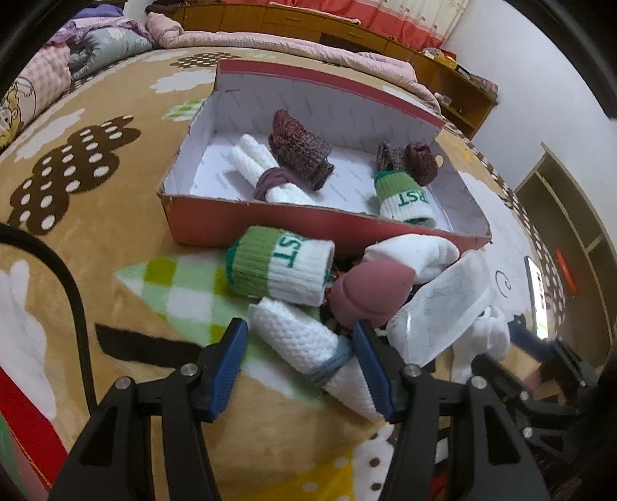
**Question:** How far is the point at column 409, row 121 away from the point at column 127, row 210?
a. 50.6 cm b. 31.1 cm c. 19.1 cm d. 11.8 cm
**Answer:** b

**Question:** am i right that the point at column 395, row 111 is further from camera than the point at column 127, row 210
a. No b. Yes
**Answer:** b

**Question:** Tell me the distance from the camera to the point at column 364, row 399.
a. 21.0 cm b. 10.9 cm
**Answer:** b

**Question:** What distance is the point at column 210, row 84 from the camera at?
a. 16.0 cm b. 34.6 cm
**Answer:** b

**Question:** Give me the depth of the point at column 422, row 179.
a. 21.8 cm b. 43.0 cm c. 85.0 cm
**Answer:** a

